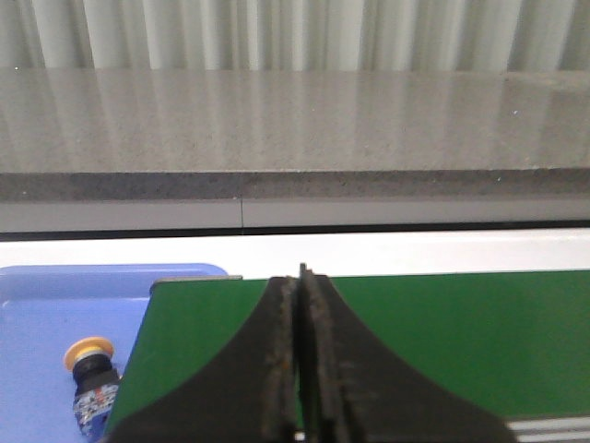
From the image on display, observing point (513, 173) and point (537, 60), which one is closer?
point (513, 173)

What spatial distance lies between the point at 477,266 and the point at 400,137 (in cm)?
21.8

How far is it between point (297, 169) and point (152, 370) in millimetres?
306

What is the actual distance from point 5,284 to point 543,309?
50.3 cm

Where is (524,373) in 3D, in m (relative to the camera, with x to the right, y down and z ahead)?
(0.155, 0.117, 0.309)

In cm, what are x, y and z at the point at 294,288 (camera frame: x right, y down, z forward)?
(0.0, 2.2, 11.2)

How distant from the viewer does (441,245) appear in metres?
0.572

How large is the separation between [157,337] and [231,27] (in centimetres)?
85.0

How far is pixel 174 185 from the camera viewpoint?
1.813 feet

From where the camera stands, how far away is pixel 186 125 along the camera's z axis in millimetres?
694

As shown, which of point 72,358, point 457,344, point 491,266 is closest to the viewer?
point 457,344

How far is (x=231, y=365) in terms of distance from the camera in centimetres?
7.2

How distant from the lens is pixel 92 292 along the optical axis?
0.472m

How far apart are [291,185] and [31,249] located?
1.076ft

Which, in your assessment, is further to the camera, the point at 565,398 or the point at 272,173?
the point at 272,173

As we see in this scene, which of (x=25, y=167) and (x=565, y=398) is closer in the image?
(x=565, y=398)

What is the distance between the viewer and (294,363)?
0.303 feet

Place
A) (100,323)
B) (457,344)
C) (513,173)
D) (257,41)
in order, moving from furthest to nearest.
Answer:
(257,41)
(513,173)
(100,323)
(457,344)

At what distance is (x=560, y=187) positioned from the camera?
1.939 feet

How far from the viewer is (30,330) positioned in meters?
0.435

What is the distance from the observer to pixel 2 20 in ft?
3.214

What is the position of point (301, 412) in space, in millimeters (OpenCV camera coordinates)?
(2, 54, 117)

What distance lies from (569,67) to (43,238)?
1.135 meters
